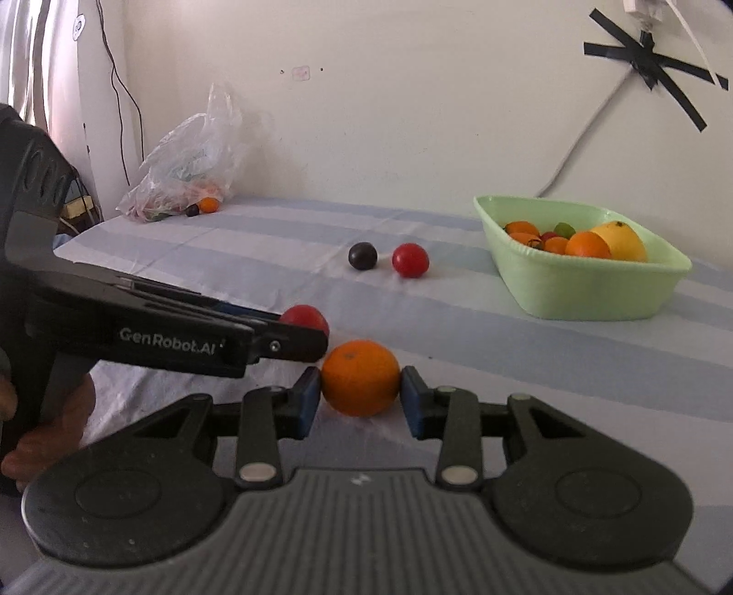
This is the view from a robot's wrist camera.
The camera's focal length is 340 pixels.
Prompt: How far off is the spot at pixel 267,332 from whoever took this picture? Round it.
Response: 5 inches

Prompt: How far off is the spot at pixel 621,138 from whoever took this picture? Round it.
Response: 12 inches

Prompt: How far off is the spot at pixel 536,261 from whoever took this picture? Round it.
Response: 7 inches

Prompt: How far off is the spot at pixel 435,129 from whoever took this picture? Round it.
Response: 16 inches

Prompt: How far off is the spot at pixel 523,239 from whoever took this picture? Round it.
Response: 10 inches

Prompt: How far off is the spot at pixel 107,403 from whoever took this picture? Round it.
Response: 6 inches

